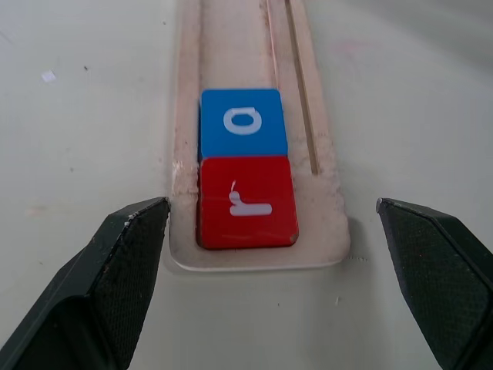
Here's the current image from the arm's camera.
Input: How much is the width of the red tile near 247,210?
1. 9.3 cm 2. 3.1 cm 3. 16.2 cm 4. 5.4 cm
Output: 2.
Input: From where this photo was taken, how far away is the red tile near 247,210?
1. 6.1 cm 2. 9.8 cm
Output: 2.
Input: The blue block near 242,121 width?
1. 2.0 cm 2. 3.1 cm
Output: 2.
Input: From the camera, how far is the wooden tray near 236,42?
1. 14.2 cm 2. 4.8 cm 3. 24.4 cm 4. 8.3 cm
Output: 1.
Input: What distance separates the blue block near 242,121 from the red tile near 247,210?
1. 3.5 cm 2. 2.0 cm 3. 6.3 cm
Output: 1.
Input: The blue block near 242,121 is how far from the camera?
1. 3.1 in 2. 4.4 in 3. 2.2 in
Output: 2.
